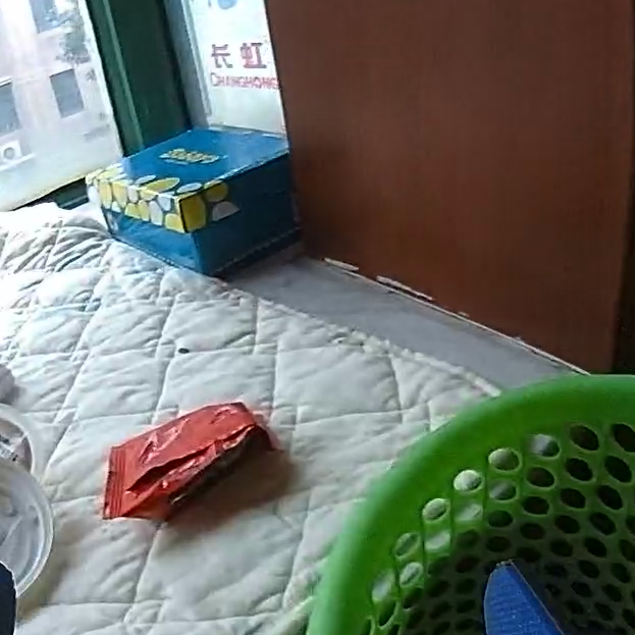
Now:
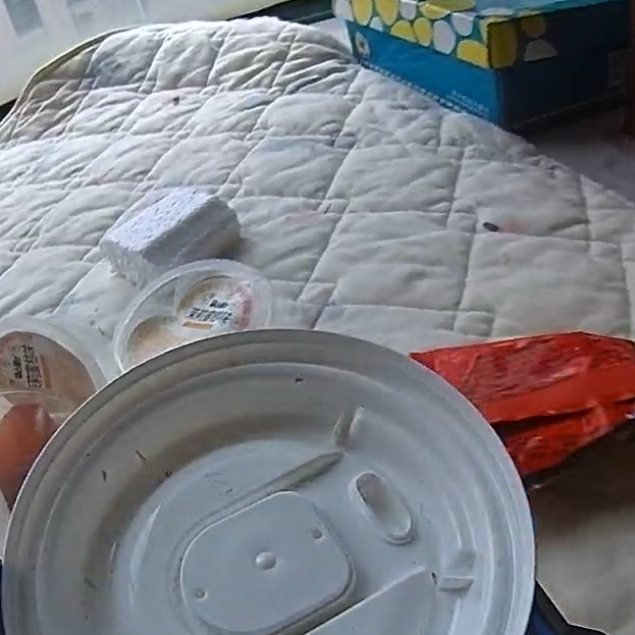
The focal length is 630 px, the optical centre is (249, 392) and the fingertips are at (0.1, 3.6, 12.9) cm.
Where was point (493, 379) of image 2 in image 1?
[154, 445]
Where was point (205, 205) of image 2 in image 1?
out of view
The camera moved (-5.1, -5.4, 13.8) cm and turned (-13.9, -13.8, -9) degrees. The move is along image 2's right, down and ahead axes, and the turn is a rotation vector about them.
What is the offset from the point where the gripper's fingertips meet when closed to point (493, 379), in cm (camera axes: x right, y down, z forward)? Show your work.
Same point in image 1: (154, 445)
Lens distortion: too large to triangulate
Depth ≈ 21.1 cm
Right of the camera ≈ 8.6 cm
Down from the camera ≈ -0.4 cm
From the fingertips = (right, down, depth) - fingertips = (8.6, -0.4, 21.1) - (0.1, 3.6, 12.9) = (8.5, -4.0, 8.2) cm
Between the fingers? no
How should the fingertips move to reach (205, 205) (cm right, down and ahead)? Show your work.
Same point in image 1: out of view, so can't triangulate
Depth ≈ 33.4 cm
Right of the camera ≈ -2.4 cm
Down from the camera ≈ -10.3 cm
From the fingertips = (right, down, depth) - fingertips = (-2.4, -10.3, 33.4) - (0.1, 3.6, 12.9) = (-2.5, -13.9, 20.5) cm
Between the fingers? no
